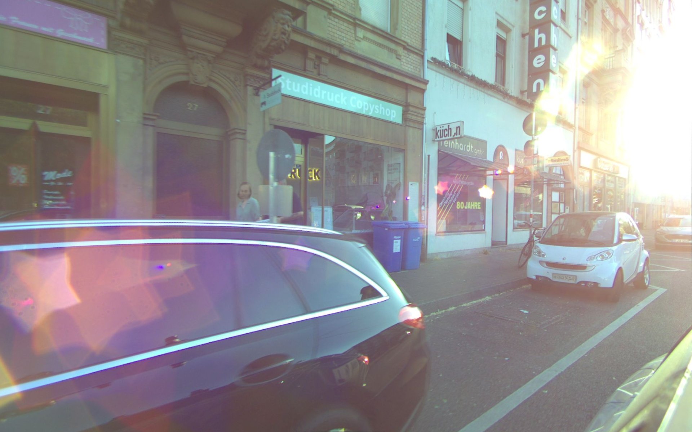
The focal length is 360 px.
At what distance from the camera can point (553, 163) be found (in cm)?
1456

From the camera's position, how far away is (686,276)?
851 cm

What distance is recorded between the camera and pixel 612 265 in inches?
241

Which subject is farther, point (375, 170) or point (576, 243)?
point (375, 170)

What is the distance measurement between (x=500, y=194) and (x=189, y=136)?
10.8m

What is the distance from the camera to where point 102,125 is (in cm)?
484

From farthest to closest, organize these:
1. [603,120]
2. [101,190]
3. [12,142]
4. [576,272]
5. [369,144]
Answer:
[603,120], [12,142], [369,144], [576,272], [101,190]

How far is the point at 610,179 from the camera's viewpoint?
2042 cm

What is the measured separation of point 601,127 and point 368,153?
15865mm

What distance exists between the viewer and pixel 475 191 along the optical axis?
11937 millimetres

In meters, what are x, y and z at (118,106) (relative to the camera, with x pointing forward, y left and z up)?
(4.95, 3.08, 1.40)

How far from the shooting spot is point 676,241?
1516 cm

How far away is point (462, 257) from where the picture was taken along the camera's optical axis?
10023 millimetres

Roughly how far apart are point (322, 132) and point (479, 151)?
617cm

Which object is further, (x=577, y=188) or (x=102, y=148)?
(x=577, y=188)

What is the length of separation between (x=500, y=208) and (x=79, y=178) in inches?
483

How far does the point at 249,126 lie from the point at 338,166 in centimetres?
568

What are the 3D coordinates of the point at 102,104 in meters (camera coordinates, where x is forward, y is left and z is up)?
(4.85, 3.24, 1.41)

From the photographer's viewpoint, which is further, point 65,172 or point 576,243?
point 576,243

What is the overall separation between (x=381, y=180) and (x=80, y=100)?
626 cm

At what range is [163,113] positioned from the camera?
5.69 meters

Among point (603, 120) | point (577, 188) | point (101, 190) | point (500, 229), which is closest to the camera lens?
point (101, 190)

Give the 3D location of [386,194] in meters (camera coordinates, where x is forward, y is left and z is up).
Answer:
(9.18, -1.17, 0.42)
